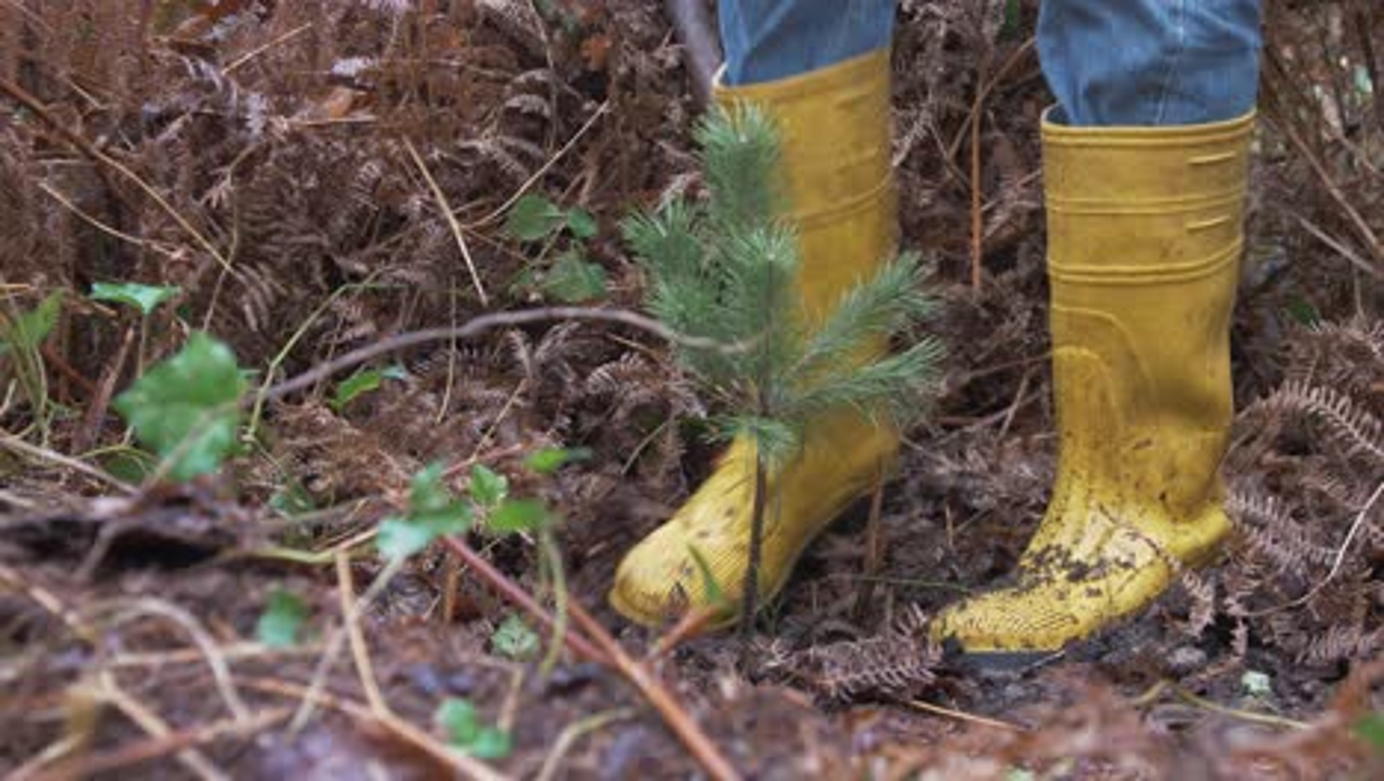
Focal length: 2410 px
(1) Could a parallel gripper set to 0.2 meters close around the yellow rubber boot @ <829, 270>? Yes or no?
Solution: Yes
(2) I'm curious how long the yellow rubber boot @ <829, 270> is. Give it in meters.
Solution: I make the yellow rubber boot @ <829, 270> about 0.37 meters.
